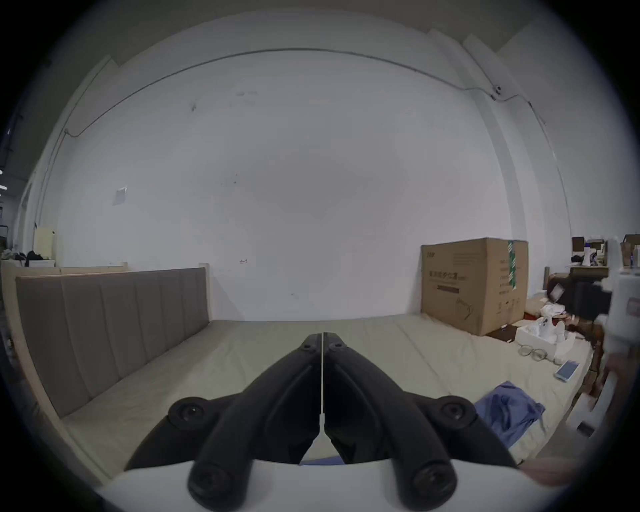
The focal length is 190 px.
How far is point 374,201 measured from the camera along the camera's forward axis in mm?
1250

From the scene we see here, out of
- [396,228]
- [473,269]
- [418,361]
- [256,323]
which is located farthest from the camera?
[396,228]

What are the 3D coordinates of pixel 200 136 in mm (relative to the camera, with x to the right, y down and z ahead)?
(-985, -991, 1145)

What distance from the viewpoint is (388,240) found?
49.48 inches

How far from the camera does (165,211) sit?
1117 mm

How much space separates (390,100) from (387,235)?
1.30 metres

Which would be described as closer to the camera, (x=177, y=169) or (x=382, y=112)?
(x=177, y=169)

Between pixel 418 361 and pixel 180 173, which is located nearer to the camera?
pixel 418 361

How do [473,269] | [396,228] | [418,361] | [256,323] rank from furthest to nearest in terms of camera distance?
[396,228]
[256,323]
[473,269]
[418,361]

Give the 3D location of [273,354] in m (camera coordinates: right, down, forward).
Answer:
(-0.194, 0.403, 0.702)

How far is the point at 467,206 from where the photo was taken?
1325mm

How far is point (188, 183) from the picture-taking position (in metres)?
1.14

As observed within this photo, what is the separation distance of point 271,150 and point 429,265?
1.39 meters

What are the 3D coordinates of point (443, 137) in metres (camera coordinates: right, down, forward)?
(1.166, -1.134, 1.318)

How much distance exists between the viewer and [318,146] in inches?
48.12

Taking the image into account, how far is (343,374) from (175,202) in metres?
1.60

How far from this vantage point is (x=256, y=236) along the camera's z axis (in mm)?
1179

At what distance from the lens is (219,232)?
1.16 m

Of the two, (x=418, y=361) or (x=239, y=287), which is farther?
(x=239, y=287)

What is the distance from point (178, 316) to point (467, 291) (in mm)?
1492

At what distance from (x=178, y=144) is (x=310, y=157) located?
1.18m

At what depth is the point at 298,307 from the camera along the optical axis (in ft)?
3.92

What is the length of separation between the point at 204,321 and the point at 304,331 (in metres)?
0.62
